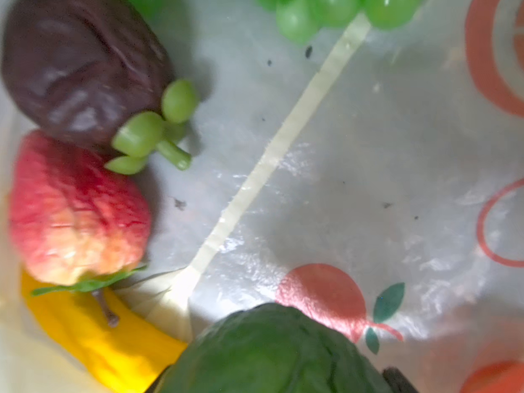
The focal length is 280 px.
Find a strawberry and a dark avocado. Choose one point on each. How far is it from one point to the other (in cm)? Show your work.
Strawberry: at (78, 210), depth ≈ 11.3 cm
Dark avocado: at (82, 58), depth ≈ 9.8 cm
Offset in the image plane ≈ 5.1 cm
Depth offset = 11.3 - 9.8 = 1.5 cm
Distance = √(offset in the image plane² + depth offset²) = √(5.1² + 1.5²) = 5.3 cm
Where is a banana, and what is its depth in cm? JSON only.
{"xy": [104, 341], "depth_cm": 13.1}
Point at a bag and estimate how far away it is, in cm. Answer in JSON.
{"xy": [379, 185], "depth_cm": 12.1}
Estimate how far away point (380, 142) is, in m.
0.119
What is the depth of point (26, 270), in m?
0.125
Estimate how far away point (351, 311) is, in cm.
13.0
